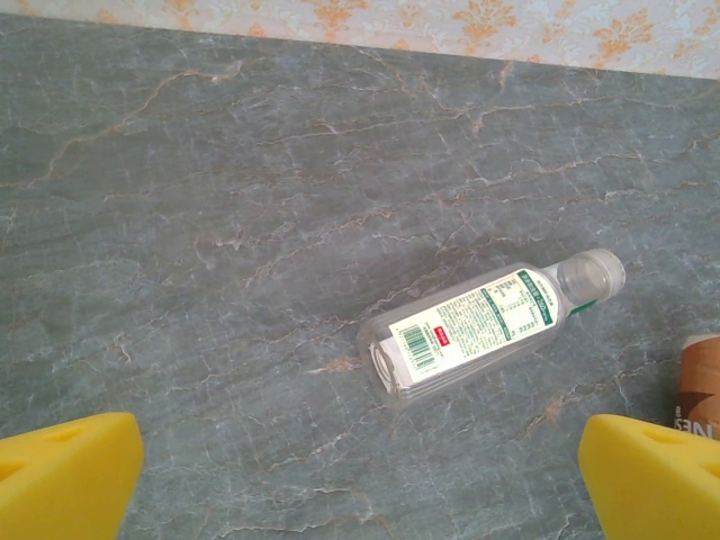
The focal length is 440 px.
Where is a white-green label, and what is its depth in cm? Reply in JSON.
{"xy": [485, 326], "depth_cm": 27.9}
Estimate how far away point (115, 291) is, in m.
0.323
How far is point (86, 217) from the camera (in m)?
0.340
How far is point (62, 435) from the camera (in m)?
0.079
